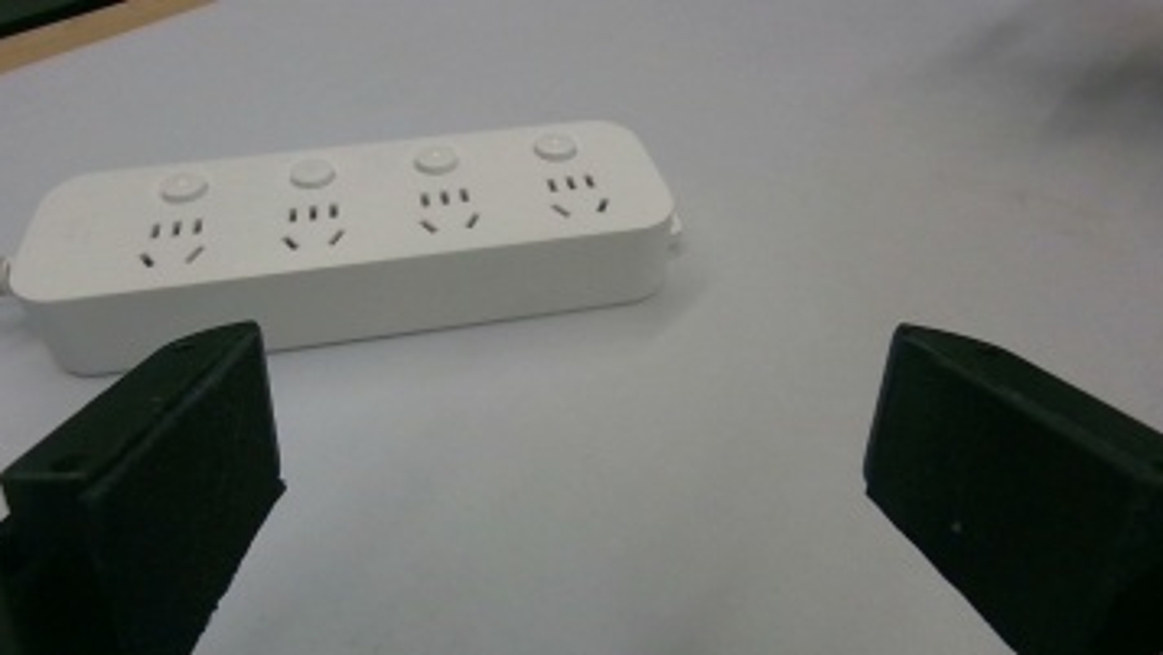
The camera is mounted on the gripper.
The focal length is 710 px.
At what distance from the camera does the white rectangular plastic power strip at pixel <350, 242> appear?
about 216 millimeters

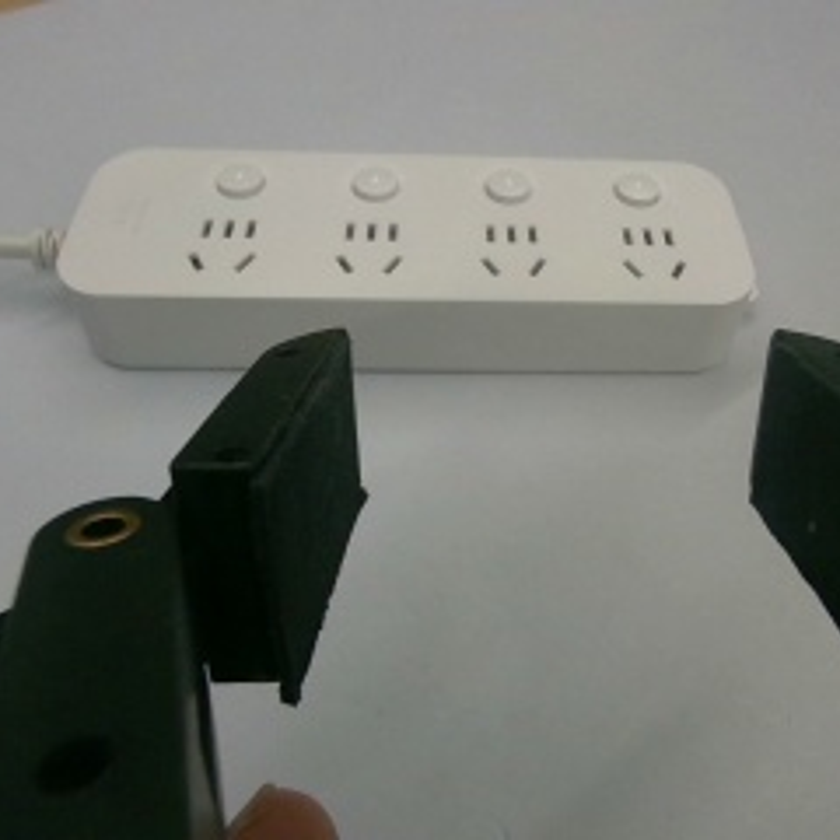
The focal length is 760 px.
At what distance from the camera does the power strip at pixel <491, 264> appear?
about 225 millimeters

